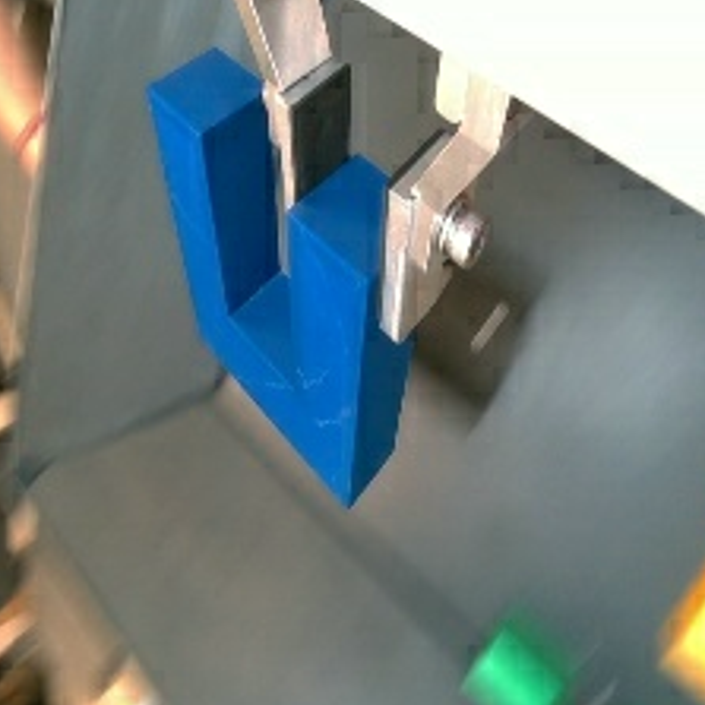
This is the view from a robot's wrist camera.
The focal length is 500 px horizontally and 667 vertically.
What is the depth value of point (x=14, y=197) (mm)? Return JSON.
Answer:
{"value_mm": 1035}
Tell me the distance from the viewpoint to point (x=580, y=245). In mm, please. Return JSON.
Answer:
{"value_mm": 375}
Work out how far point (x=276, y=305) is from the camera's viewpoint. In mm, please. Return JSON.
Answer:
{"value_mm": 196}
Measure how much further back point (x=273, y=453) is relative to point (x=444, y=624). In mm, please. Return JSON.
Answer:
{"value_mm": 79}
